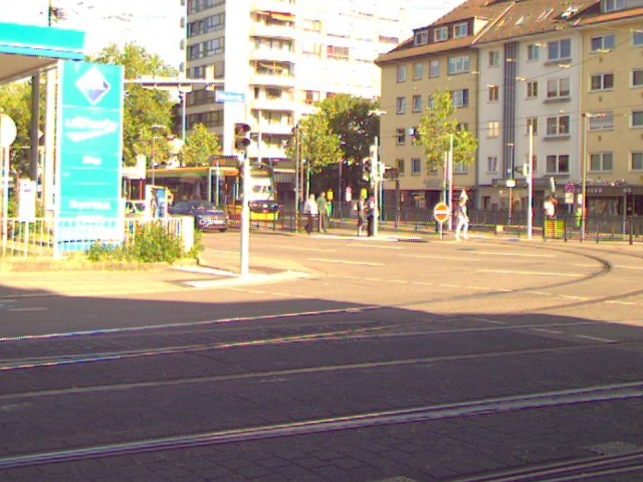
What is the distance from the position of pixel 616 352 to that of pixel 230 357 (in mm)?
3452

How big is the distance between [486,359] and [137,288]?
7.52 meters

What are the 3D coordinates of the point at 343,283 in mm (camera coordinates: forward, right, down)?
(15805, 299, 647)

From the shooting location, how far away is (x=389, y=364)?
8.13m

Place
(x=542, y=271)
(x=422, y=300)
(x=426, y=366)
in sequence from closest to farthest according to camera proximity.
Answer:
1. (x=426, y=366)
2. (x=422, y=300)
3. (x=542, y=271)

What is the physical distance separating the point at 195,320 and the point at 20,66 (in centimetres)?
1814

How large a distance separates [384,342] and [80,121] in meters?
11.9

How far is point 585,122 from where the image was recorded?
73.9 meters

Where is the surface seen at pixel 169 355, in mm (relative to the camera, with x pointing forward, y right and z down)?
(8149, -1275, 916)

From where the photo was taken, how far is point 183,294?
13.6 metres

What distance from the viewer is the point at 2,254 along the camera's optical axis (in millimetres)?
17466

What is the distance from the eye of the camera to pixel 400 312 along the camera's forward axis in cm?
1188

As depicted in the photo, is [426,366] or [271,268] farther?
[271,268]

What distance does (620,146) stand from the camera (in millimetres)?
71545

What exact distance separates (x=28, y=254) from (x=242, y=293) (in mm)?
5642

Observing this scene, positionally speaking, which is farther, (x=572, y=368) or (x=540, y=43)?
(x=540, y=43)

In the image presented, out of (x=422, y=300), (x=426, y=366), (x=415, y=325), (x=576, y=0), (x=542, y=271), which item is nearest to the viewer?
(x=426, y=366)

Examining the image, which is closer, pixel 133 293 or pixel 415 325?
pixel 415 325

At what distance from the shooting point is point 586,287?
1569 centimetres

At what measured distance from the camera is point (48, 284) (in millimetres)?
15395

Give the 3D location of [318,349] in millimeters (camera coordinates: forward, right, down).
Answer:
(8735, -47, 914)

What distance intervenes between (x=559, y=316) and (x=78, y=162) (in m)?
10.9

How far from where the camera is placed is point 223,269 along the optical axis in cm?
1862
